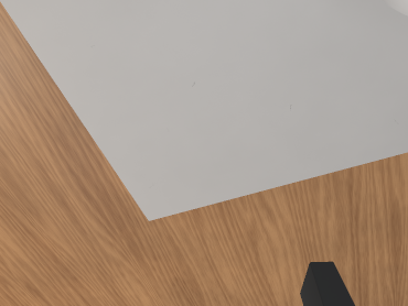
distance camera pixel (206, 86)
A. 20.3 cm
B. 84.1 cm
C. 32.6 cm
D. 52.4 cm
C. 32.6 cm
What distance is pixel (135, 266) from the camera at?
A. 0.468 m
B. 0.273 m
A. 0.468 m
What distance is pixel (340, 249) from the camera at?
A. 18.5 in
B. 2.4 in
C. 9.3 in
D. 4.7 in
A. 18.5 in
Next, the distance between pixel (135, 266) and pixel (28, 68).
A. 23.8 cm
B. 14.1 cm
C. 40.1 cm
A. 23.8 cm
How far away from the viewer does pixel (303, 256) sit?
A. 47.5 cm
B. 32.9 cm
A. 47.5 cm
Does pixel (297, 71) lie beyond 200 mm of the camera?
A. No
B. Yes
B. Yes
